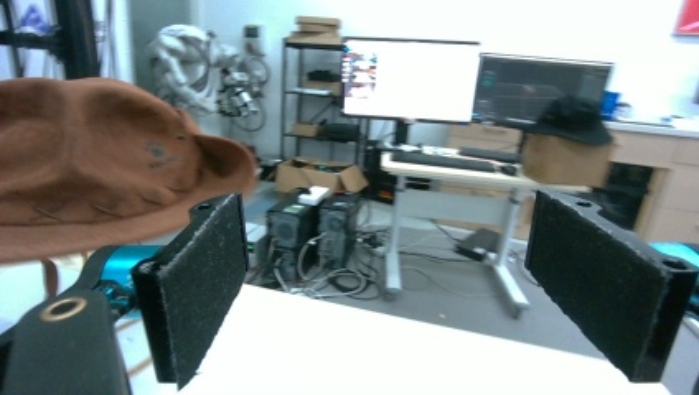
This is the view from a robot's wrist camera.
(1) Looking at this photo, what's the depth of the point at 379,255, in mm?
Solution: 2100 millimetres
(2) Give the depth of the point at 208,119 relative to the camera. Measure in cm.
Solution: 296.8 centimetres
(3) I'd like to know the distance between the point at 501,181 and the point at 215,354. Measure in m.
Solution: 1.284 metres
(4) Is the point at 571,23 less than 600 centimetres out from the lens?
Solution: yes
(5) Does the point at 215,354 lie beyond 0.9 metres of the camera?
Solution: no
